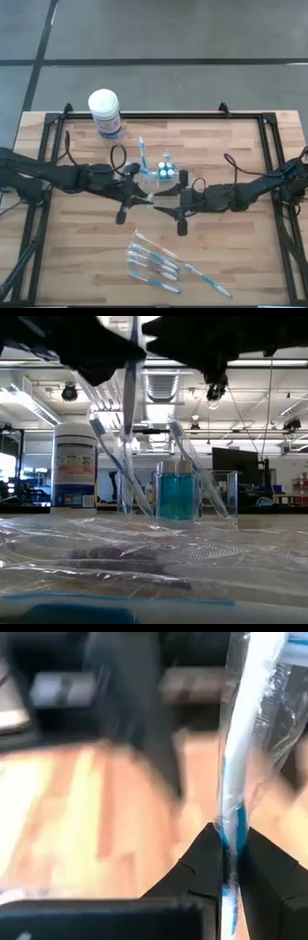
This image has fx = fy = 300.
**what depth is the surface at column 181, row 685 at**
about 6.4 inches

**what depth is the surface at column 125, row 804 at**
about 16.8 inches

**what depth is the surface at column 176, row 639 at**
about 6.0 inches

